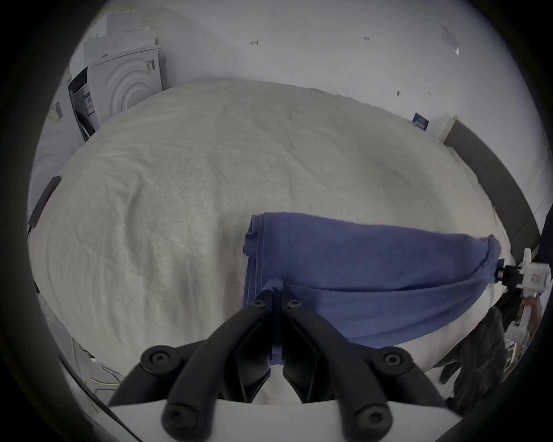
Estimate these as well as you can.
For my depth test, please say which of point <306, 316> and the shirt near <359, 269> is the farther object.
The shirt near <359, 269> sits farther back.

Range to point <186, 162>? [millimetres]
The camera is 198mm from point <186, 162>.

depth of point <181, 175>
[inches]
The camera is 7.2in from point <181, 175>.

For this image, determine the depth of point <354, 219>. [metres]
0.185m or so.

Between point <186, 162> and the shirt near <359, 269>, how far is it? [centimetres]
Roughly 25.1cm in a straight line.

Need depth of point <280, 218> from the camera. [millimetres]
That's 155mm.

